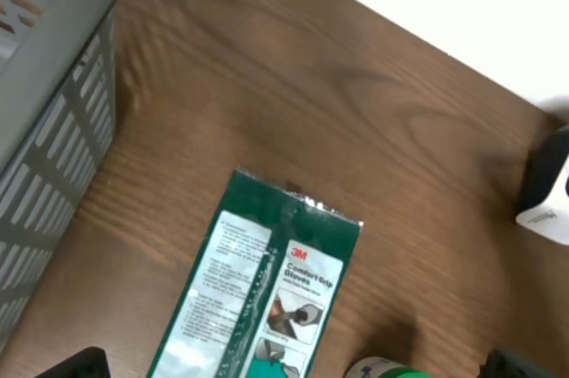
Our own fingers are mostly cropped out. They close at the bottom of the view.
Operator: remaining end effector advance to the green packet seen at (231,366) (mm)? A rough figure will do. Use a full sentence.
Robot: Measured along the approach axis, the fingertips are short of the green packet seen at (231,366) by 224 mm.
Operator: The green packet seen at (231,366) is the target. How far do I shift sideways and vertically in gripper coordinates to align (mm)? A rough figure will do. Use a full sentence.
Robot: To center the green packet seen at (231,366) on the tool axis, the gripper moves 55 mm left and 223 mm down.
